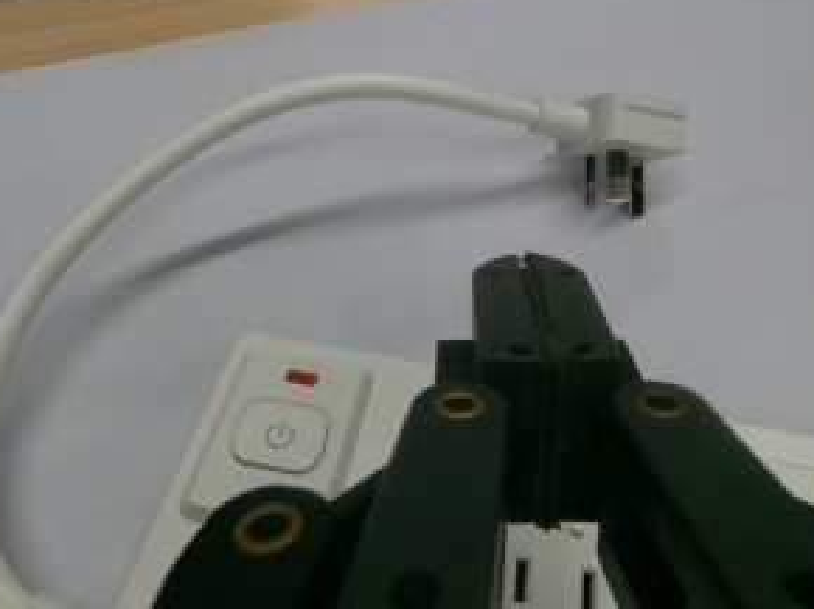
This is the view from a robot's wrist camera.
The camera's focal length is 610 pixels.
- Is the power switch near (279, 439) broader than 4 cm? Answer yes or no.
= No
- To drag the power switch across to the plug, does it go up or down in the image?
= up
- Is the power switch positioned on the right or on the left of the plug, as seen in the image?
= left
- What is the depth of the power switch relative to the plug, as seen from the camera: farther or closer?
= closer
